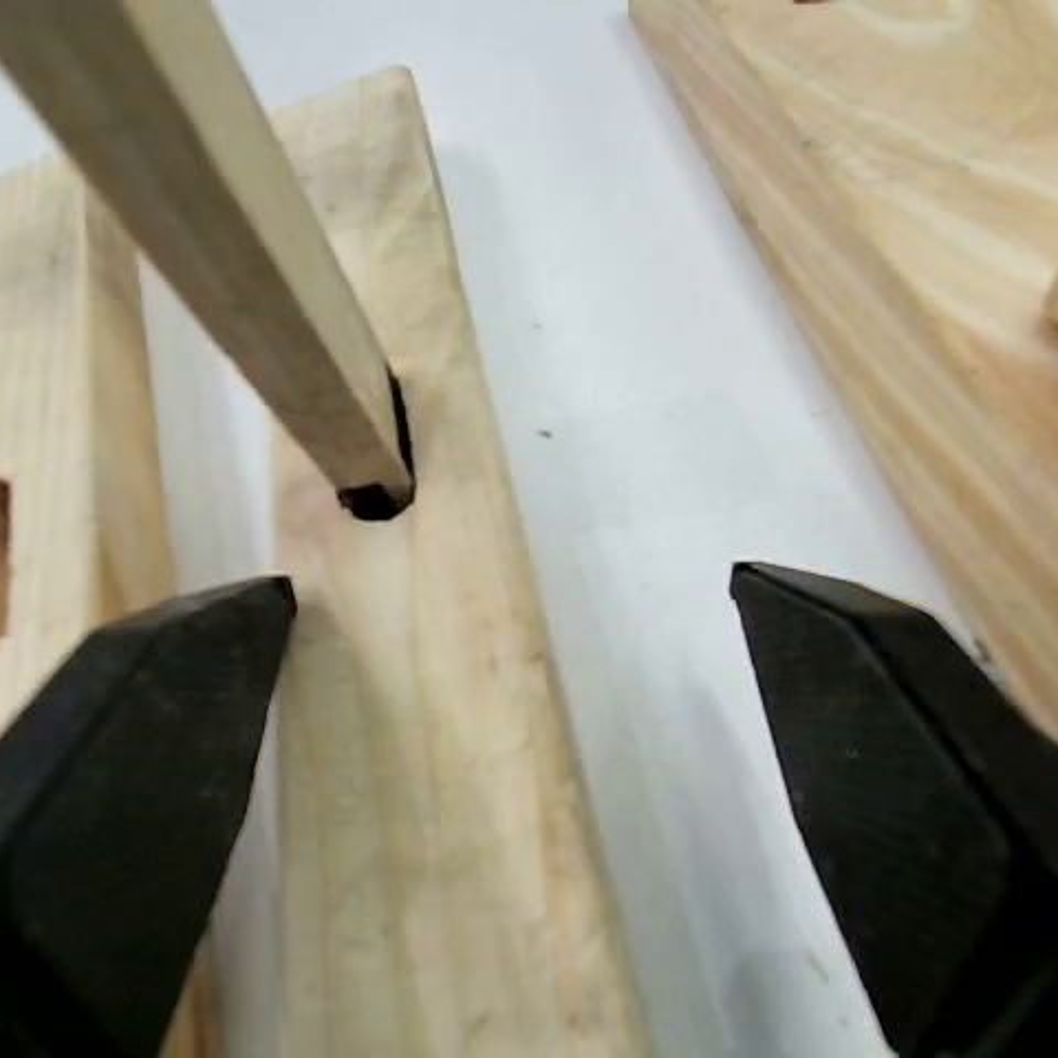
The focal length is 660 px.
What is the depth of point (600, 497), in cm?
13.0
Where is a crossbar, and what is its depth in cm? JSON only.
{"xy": [190, 212], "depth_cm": 5.7}
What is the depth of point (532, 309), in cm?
15.8
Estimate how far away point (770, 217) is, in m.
0.147
